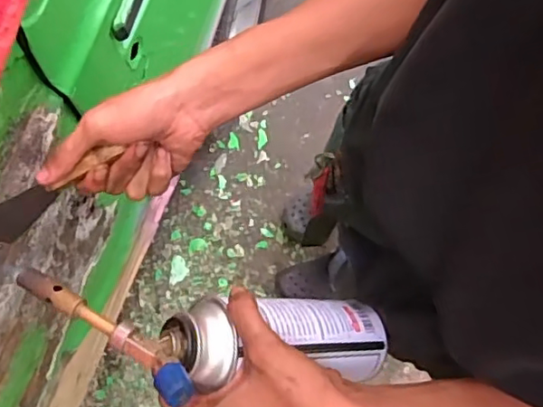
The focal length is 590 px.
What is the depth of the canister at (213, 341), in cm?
41.0
